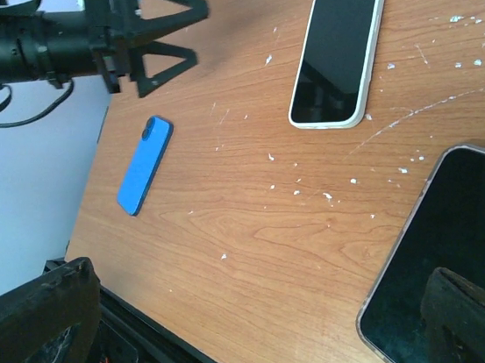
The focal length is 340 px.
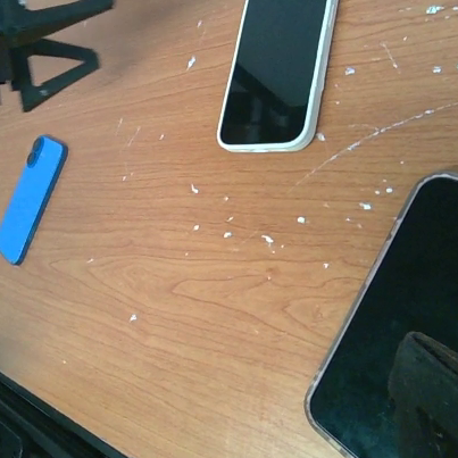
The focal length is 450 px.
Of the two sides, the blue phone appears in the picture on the left.
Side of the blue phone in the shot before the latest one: left.
